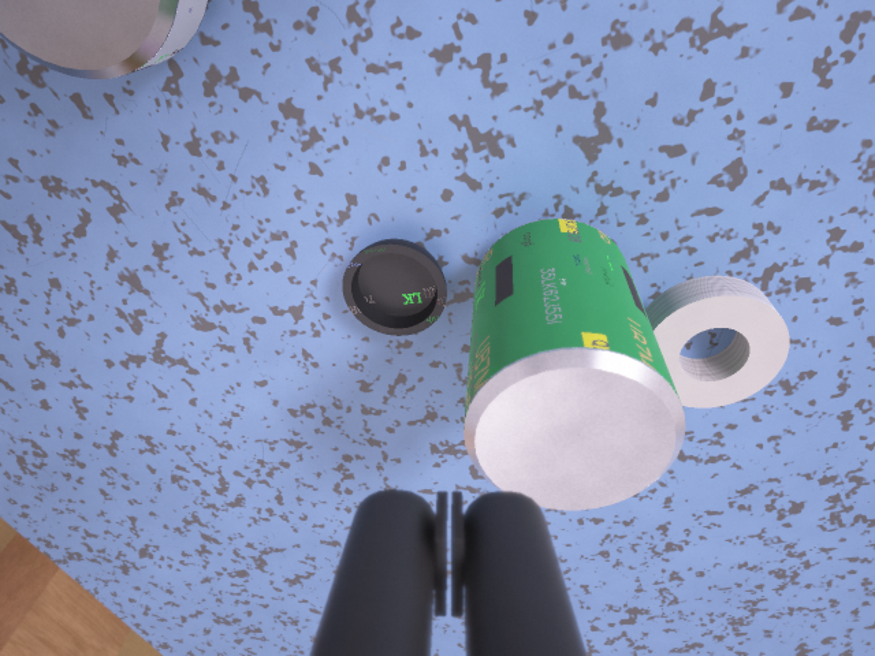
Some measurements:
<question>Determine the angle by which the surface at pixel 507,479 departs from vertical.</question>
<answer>90 degrees</answer>
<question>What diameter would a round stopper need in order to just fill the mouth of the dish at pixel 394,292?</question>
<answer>4.2 cm</answer>
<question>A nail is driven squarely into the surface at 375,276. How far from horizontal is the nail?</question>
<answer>90 degrees</answer>
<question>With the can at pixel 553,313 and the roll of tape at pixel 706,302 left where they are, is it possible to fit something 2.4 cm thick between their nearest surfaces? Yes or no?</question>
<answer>no</answer>
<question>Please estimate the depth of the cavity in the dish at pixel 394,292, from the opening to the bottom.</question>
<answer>0.9 cm</answer>
